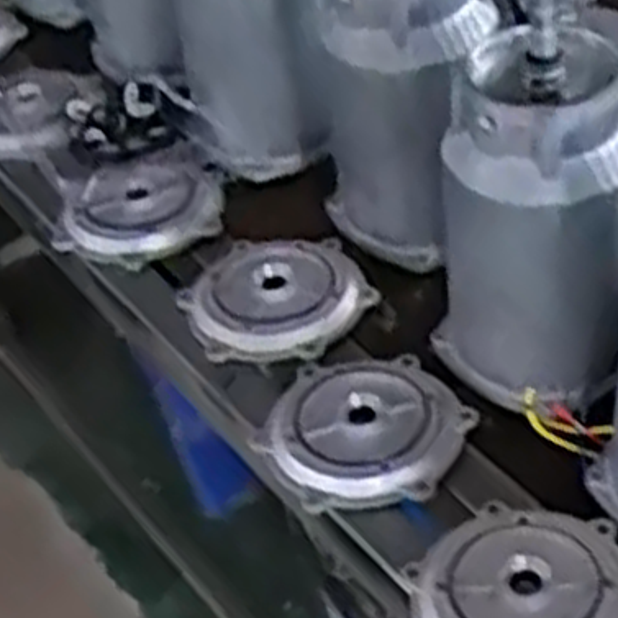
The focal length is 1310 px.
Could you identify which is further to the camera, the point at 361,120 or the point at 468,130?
the point at 361,120

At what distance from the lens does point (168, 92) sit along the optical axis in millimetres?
1130

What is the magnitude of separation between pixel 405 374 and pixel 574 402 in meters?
0.111

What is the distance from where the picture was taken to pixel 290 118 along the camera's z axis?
106.0 cm

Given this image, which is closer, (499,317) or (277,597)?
(499,317)

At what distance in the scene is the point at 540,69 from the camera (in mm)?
746

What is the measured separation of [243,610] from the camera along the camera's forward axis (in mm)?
1889

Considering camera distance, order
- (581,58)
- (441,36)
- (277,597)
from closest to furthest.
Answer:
(581,58)
(441,36)
(277,597)

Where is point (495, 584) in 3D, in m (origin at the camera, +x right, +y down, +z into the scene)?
(0.105, 0.155, 0.722)

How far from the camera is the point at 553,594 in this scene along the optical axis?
707 millimetres

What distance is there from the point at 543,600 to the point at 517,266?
7.98 inches

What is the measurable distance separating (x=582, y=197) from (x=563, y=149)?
0.029m

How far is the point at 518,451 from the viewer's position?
0.838 metres

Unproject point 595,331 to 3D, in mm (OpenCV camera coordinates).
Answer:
(179, 14, 806)

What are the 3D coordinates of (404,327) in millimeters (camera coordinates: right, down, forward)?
(66, 12, 905)

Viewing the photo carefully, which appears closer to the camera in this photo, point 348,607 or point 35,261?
point 348,607

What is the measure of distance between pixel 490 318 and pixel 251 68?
32.3cm

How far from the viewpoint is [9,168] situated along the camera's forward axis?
1213 mm

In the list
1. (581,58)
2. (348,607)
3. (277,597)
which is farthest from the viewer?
(277,597)

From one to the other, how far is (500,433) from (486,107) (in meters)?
0.219

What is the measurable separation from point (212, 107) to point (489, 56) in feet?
1.126

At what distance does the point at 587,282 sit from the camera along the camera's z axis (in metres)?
0.781

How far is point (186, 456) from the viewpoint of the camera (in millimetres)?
1816
